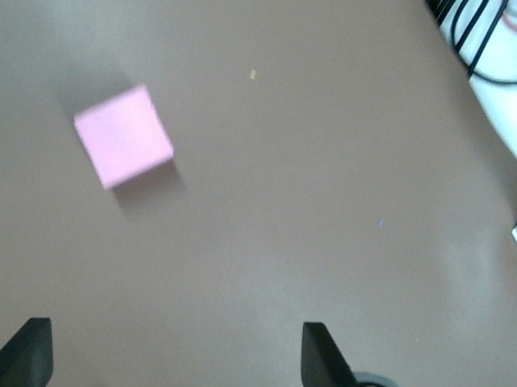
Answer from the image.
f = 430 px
> How would the gripper need to translate, in its own coordinates, for its tips to touch the pink block @ x=121, y=132?
A: left 5.6 centimetres, down 8.7 centimetres, forward 18.4 centimetres B: right 5.6 centimetres, up 8.7 centimetres, forward 18.4 centimetres C: right 5.6 centimetres, down 8.7 centimetres, forward 18.4 centimetres D: left 5.6 centimetres, up 8.7 centimetres, forward 18.4 centimetres
D
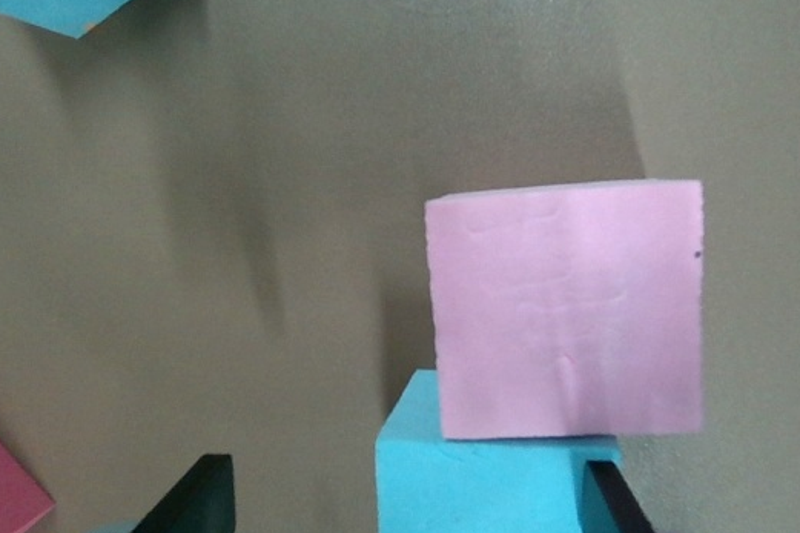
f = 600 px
> How would the gripper need to translate, in its own coordinates, for its tips to touch the pale pink block @ x=567, y=286?
A: right 3.8 centimetres, down 6.0 centimetres, back 2.1 centimetres B: right 3.8 centimetres, up 6.0 centimetres, back 2.1 centimetres C: left 3.8 centimetres, down 6.0 centimetres, back 2.1 centimetres D: left 3.8 centimetres, up 6.0 centimetres, back 2.1 centimetres
B
